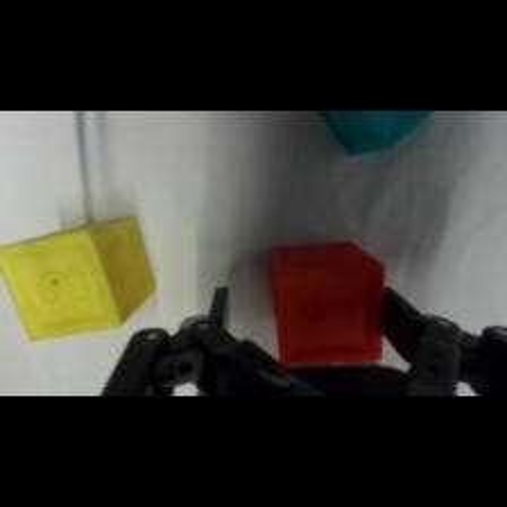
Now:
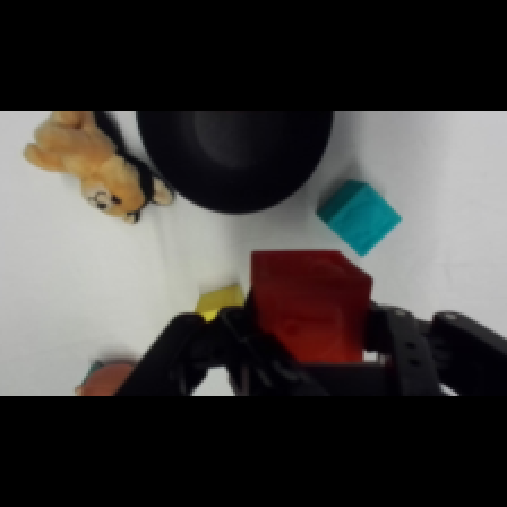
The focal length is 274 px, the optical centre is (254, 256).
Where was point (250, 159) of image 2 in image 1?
out of view
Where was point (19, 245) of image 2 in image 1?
out of view
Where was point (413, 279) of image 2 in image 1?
[472, 252]
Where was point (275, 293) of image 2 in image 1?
moved
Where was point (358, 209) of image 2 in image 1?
out of view
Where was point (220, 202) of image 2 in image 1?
out of view
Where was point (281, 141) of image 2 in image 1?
out of view
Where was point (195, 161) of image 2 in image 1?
out of view
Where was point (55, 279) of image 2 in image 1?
out of view
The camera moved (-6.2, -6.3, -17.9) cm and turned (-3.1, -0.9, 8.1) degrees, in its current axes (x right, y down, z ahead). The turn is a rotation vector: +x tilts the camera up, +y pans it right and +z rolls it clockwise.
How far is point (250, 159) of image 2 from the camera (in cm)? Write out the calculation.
Match in image 1: out of view, so can't triangulate
Depth ≈ 31.2 cm
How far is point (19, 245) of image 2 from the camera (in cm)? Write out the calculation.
Match in image 1: out of view, so can't triangulate
Depth ≈ 35.3 cm
